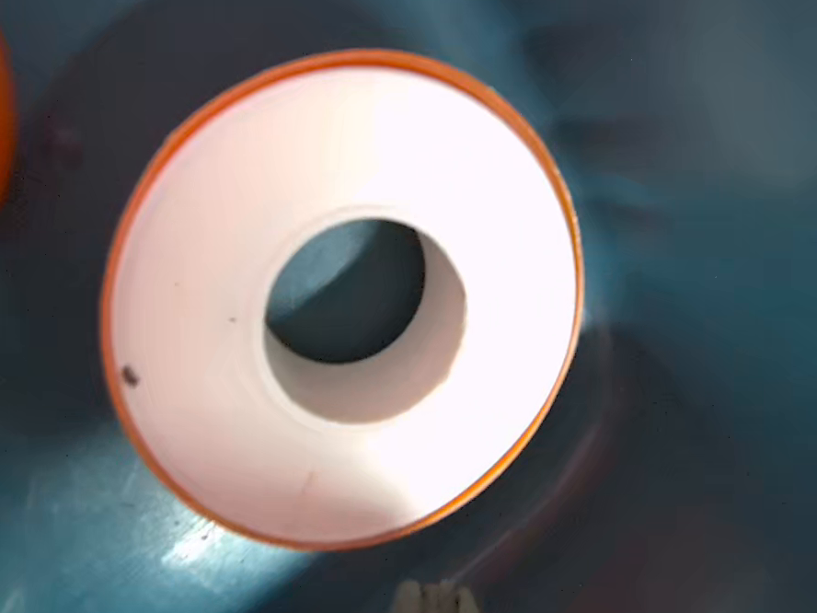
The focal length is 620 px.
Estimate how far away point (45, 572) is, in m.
0.11
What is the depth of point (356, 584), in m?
0.13
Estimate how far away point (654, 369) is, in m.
0.12
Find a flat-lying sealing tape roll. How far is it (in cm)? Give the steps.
Position in the image: (318, 455)
Edges: (228, 526), (455, 71)
Span in the image = √((455 − 228)² + (526 − 71)²) = 508 px
Physical span ≈ 6.7 cm
Distance from the camera = focal length × physical span ÷ span in the image = 620 × 6.7 ÷ 508 = 8.2 cm
